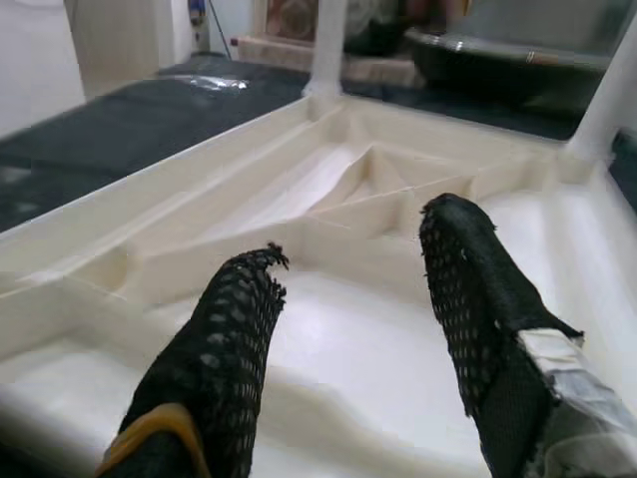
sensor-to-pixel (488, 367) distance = 6 cm
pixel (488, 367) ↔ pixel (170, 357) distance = 5 cm
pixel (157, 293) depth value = 18 cm
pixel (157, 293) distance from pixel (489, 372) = 16 cm
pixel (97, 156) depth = 37 cm
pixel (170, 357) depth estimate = 6 cm
